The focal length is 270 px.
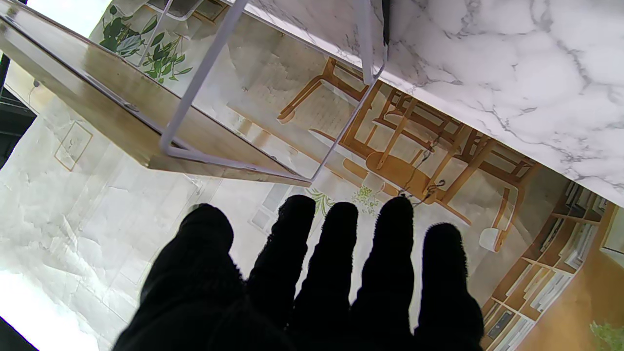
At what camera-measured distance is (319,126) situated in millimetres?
657

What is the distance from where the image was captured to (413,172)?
611 millimetres

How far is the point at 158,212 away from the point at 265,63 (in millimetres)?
487

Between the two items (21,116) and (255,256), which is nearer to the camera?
(255,256)

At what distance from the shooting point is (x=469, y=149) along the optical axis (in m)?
0.60

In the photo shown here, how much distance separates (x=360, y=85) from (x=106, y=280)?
2.786 feet

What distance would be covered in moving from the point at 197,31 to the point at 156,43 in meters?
0.13

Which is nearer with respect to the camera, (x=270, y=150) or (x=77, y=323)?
(x=270, y=150)

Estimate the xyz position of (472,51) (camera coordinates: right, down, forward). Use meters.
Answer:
(0.139, -0.113, 0.221)

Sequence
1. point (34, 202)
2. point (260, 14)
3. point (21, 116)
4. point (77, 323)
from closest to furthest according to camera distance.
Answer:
point (260, 14)
point (77, 323)
point (34, 202)
point (21, 116)

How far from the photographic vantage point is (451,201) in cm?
59.6

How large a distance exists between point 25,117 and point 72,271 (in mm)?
5036

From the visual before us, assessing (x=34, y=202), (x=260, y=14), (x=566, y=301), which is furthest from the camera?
(x=34, y=202)

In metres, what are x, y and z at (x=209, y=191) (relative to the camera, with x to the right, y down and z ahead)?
(-0.249, 0.014, 0.689)

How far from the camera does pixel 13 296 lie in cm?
79.6

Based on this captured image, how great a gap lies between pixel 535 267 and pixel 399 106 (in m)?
0.46

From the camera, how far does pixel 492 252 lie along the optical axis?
1.905ft

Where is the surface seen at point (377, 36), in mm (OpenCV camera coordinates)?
(75, -160, 283)

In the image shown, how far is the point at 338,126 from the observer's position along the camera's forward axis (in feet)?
2.13

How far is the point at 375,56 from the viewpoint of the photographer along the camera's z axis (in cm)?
32.7

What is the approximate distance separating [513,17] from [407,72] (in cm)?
15.5

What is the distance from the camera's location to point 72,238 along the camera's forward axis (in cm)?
76.0

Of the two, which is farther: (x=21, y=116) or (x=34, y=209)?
(x=21, y=116)
